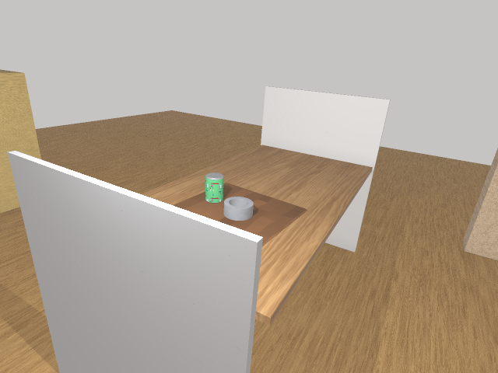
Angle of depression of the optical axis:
22°
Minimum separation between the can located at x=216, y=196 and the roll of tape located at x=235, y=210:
6.2cm
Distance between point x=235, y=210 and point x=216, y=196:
15.7cm
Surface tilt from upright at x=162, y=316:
0°
